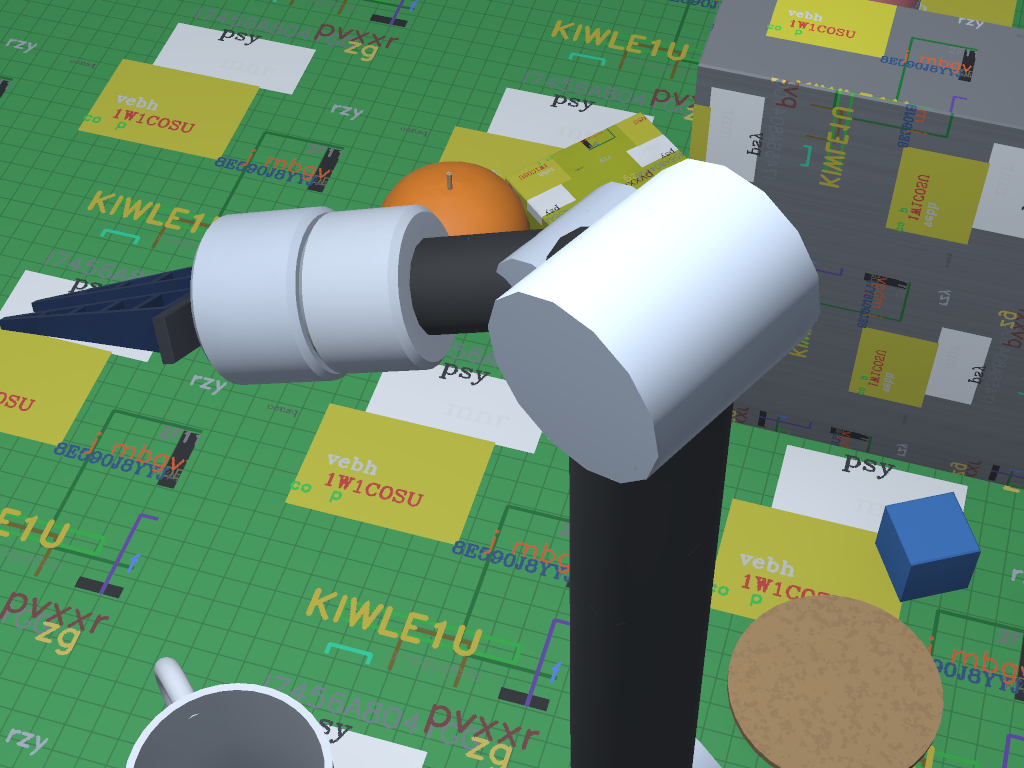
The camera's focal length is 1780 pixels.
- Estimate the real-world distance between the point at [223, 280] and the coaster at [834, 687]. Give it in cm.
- 31.7 centimeters
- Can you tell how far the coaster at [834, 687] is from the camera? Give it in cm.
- 77.9 centimeters
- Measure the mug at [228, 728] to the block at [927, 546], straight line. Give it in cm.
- 31.4 centimeters
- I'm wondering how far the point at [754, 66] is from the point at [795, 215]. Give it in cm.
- 7.7 centimeters
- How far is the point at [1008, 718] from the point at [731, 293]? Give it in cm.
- 44.9 centimeters
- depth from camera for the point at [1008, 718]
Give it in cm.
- 77.3 centimeters
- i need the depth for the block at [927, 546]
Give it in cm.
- 78.9 centimeters
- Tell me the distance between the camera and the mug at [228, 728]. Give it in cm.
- 72.0 centimeters
